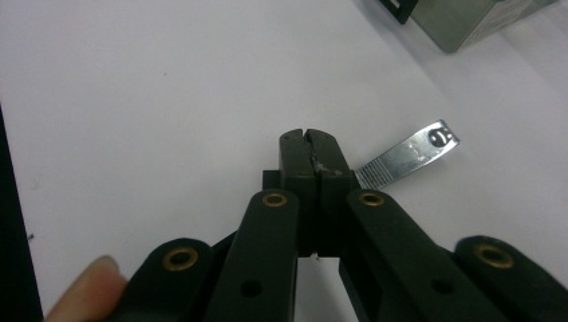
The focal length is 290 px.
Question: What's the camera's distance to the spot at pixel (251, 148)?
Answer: Approx. 12.0 centimeters

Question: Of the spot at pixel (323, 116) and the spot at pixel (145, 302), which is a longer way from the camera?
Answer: The spot at pixel (323, 116)

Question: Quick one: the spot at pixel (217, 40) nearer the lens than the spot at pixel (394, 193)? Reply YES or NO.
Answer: NO

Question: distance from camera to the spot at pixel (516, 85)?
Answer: Approx. 13.2 centimeters

